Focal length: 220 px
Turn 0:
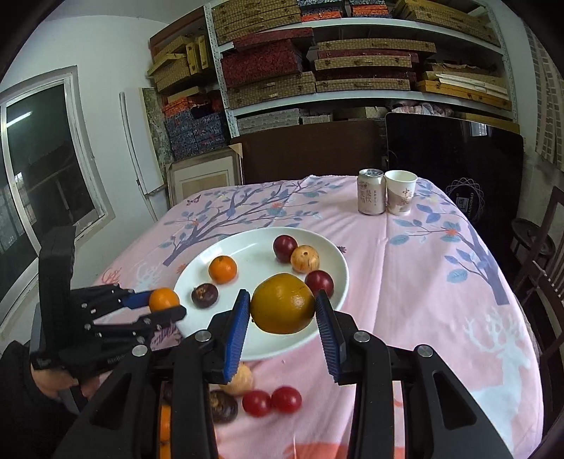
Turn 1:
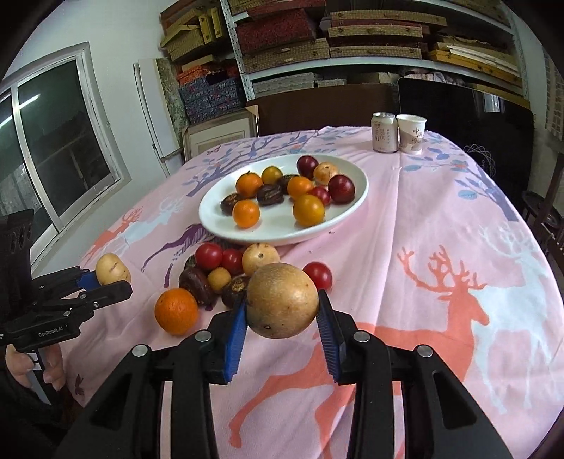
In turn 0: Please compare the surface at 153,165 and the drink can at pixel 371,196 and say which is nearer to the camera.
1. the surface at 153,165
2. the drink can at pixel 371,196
2. the drink can at pixel 371,196
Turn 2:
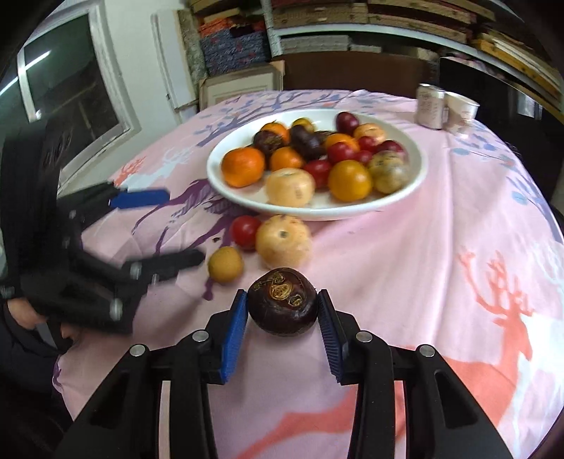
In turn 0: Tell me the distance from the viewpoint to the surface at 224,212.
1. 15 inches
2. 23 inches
2. 23 inches
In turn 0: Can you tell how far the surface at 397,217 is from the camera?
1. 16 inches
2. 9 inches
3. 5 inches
1. 16 inches
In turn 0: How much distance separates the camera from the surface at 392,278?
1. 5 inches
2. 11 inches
2. 11 inches
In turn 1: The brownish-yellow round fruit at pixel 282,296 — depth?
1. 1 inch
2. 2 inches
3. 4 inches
3. 4 inches
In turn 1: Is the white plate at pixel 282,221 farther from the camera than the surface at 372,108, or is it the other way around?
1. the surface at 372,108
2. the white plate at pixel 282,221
1. the surface at 372,108
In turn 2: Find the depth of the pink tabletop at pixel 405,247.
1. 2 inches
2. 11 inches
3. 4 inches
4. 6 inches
4. 6 inches
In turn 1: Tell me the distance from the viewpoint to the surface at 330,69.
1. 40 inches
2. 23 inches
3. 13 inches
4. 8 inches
1. 40 inches
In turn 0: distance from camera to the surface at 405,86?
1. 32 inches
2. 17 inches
1. 32 inches
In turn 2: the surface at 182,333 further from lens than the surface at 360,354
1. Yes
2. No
1. Yes
